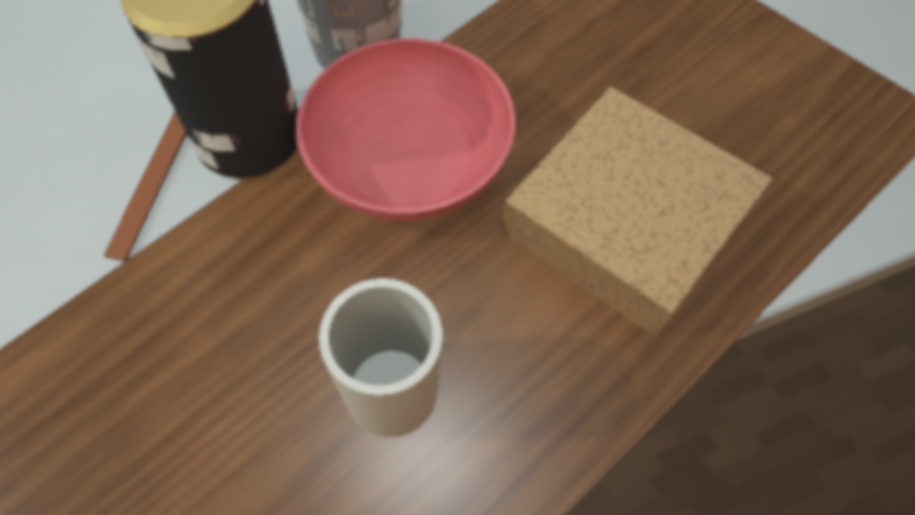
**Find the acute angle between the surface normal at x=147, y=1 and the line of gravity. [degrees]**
1 degree.

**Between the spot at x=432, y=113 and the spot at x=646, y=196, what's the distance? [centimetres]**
13.7 cm.

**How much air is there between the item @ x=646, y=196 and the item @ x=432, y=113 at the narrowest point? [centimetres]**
1.3 cm.

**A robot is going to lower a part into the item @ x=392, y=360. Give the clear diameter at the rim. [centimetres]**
4.2 cm.

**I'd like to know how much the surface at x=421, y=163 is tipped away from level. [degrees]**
0 degrees.

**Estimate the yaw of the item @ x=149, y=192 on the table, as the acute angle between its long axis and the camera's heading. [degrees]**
8 degrees.

